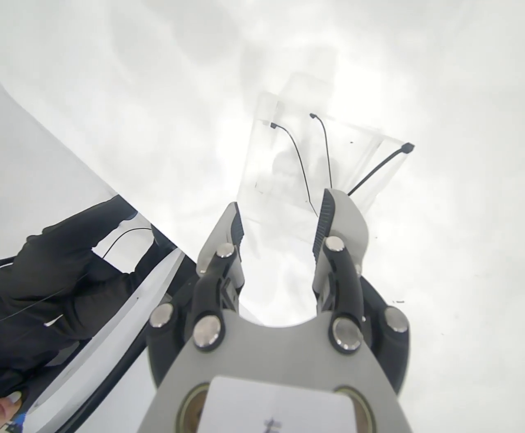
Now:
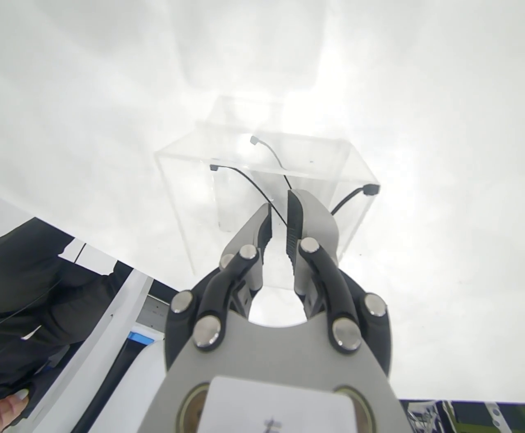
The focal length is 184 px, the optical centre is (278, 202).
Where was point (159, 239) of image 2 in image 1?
[201, 215]
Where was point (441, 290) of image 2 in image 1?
[457, 284]
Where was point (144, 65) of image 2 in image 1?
[226, 72]
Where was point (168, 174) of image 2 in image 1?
[222, 154]
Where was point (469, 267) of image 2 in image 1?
[483, 257]
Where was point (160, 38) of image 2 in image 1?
[241, 55]
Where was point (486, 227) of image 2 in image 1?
[493, 213]
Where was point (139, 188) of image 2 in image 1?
[197, 166]
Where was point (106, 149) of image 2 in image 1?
[183, 133]
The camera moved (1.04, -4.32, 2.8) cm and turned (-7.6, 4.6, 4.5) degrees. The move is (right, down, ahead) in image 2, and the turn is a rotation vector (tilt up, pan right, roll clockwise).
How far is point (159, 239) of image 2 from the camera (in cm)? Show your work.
In image 1: (201, 215)
Lens distortion: small
With the camera's turn undone = (201, 215) rotated by (7.6, -4.6, -4.5) degrees = (184, 197)
Shift in y = 197 - 239 = -42 px
Pixels from centre = 197 - 202 = -5 px
Depth = (focal length * move down - pixels from centre * move ahead) / shift = (184 * (-4.32) - (-5) * 2.8) / (-42) = (-794.88 - (-14)) / (-42) = -780.88 / (-42) = 18.6 cm
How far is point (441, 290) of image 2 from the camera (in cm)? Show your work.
In image 1: (457, 284)
Lens distortion: small
With the camera's turn undone = (457, 284) rotated by (7.6, -4.6, -4.5) degrees = (428, 240)
Shift in y = 240 - 290 = -50 px
Pixels from centre = 240 - 202 = 38 px
Depth = (focal length * move down - pixels from centre * move ahead) / shift = (184 * (-4.32) - 38 * 2.8) / (-50) = (-794.88 - 106.4) / (-50) = -901.28 / (-50) = 18.0 cm
